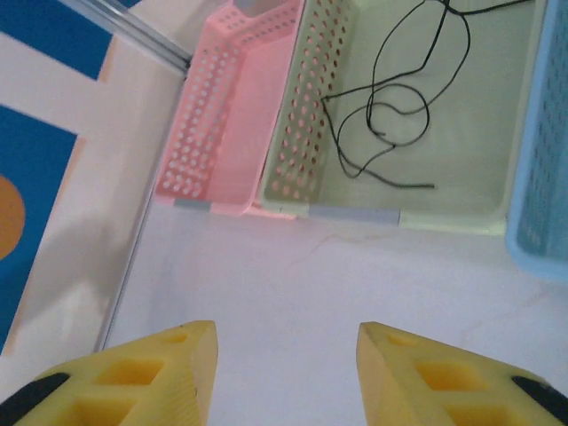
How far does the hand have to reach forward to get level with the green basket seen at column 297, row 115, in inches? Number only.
11.9

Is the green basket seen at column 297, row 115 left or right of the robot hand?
right

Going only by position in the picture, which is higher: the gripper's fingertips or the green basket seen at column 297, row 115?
the green basket seen at column 297, row 115

